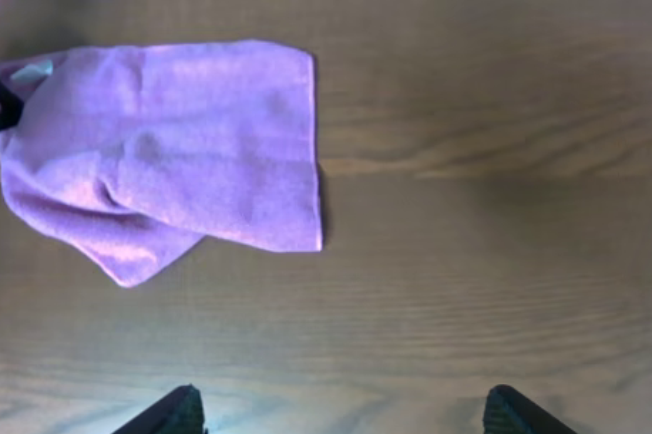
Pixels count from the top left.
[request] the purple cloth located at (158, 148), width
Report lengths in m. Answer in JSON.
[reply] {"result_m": 0.244}
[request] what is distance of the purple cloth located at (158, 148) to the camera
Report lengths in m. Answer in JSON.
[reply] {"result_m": 0.349}
